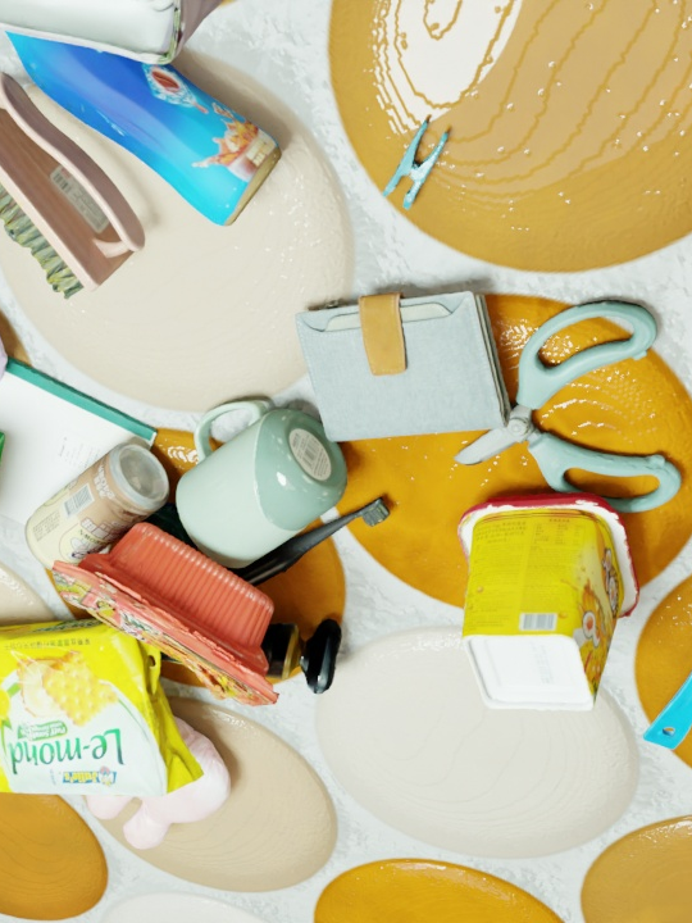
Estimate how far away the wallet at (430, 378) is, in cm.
78.6
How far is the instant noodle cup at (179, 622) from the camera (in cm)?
87.7
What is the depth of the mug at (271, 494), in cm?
85.6
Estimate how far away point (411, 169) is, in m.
0.719
